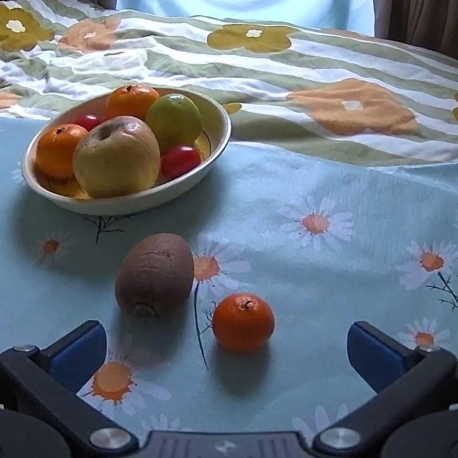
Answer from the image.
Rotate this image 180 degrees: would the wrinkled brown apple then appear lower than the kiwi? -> yes
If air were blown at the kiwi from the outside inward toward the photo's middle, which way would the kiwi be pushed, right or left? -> right
